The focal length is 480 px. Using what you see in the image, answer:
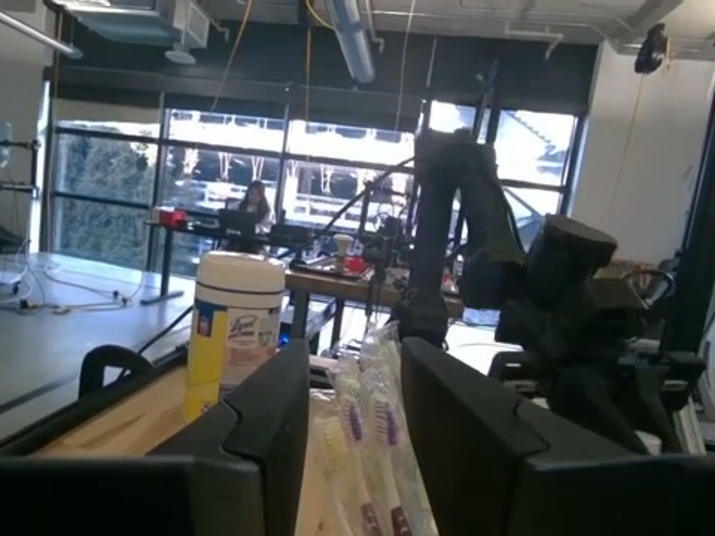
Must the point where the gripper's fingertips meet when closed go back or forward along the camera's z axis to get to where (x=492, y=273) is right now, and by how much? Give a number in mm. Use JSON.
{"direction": "forward", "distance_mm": 427}

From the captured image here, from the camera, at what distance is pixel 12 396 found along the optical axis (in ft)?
7.331

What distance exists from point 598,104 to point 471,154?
4.495 metres

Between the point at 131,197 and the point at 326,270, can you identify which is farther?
the point at 131,197

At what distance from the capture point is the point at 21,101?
15.157 feet

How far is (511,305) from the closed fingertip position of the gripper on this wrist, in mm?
439

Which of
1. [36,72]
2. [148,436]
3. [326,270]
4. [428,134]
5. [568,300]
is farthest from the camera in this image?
[36,72]

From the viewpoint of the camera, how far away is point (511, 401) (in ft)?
0.249

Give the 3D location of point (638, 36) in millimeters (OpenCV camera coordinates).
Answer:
(2390, -1981, 4331)

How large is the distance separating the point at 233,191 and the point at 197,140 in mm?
639

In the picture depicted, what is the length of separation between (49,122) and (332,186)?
124.26 inches

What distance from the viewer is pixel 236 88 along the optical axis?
4735 mm

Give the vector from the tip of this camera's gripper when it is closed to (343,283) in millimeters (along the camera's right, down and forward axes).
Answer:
(-63, 45, 1899)

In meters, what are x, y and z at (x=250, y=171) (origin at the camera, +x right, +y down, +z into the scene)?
(-1.067, -0.958, 4.755)

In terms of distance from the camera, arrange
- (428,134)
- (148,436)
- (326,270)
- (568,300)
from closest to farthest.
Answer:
(568,300)
(148,436)
(428,134)
(326,270)

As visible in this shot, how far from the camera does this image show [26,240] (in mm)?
4444

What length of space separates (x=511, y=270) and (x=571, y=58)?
479.5cm

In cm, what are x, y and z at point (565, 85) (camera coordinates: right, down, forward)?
(187.8, -166.0, 455.6)

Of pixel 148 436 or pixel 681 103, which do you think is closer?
pixel 148 436

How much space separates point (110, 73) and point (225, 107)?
1.321 meters

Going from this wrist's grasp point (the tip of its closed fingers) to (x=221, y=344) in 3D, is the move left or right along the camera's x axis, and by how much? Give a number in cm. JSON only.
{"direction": "left", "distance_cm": 15.7}

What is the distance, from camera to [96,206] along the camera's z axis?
4.890 m

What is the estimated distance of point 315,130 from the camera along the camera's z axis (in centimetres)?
469.6

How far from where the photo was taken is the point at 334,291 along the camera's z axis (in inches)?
79.50

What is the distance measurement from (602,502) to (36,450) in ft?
1.863

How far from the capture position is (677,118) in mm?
4340

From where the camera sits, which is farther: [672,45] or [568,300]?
[672,45]
